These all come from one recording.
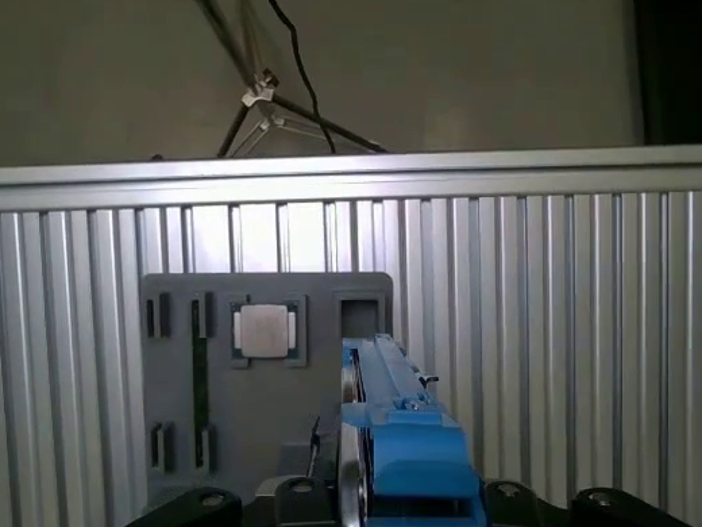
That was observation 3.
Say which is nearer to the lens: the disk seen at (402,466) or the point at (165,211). disk seen at (402,466)
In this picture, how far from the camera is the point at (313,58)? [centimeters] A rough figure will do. 124
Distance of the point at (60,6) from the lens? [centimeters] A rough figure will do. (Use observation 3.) 126
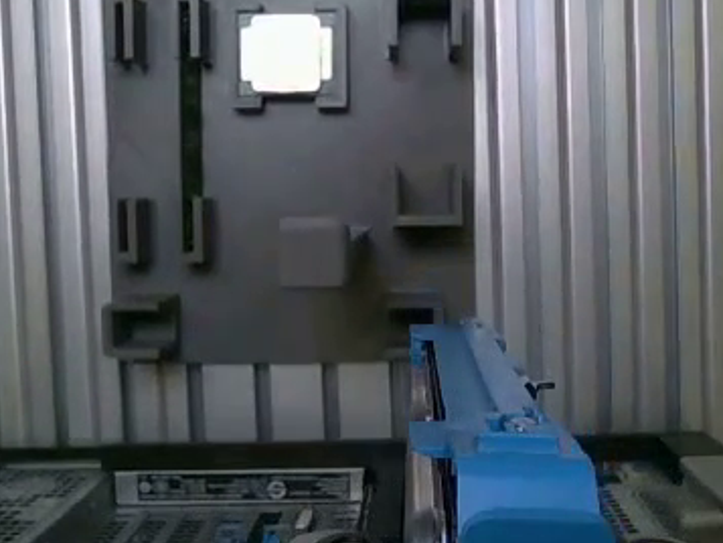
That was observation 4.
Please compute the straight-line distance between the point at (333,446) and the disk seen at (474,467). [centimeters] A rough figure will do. 34
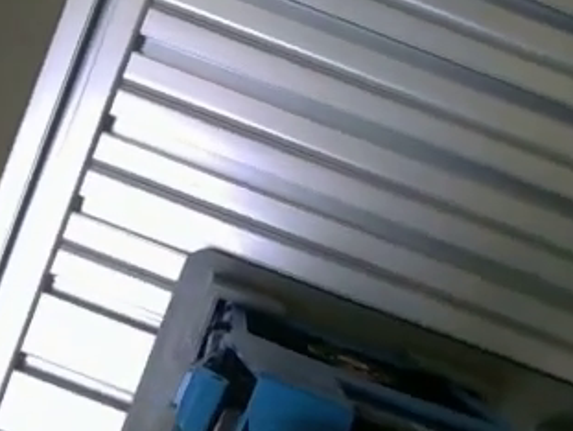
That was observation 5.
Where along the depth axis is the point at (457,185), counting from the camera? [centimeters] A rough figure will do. 34
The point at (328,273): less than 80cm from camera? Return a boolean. True
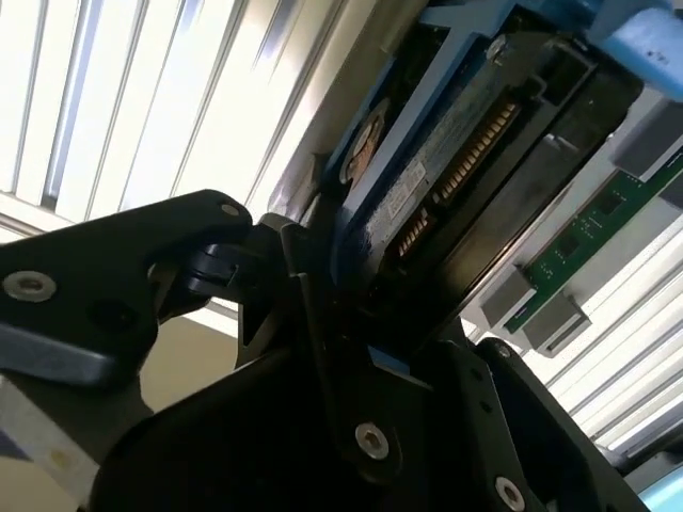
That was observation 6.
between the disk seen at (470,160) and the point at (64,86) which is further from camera point at (64,86)
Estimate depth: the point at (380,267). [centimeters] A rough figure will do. 11
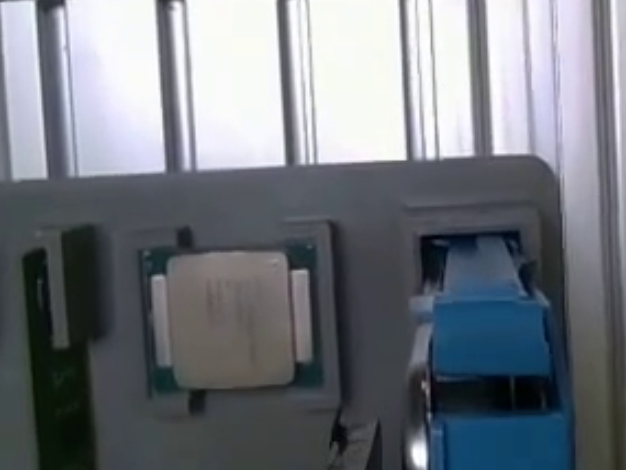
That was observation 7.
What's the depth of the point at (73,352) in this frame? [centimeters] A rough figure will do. 28
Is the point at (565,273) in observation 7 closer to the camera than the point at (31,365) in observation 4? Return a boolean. True
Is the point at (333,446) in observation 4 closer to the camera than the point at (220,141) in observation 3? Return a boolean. True
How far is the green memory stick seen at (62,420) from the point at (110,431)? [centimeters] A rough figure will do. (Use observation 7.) 2
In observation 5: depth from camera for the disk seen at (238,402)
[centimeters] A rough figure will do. 19
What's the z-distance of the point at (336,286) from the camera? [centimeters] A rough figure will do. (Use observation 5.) 34
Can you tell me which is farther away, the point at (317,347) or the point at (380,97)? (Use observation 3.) point at (380,97)
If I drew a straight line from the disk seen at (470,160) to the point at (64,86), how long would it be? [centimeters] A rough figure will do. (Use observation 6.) 21
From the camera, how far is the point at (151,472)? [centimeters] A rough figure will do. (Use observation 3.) 41
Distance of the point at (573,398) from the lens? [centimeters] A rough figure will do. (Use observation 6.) 33
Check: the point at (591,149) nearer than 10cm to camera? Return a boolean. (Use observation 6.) True
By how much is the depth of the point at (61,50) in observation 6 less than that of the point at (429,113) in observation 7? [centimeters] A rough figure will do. 7
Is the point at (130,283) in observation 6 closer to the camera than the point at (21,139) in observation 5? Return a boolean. True
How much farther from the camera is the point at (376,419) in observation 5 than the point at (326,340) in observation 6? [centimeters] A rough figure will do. 11
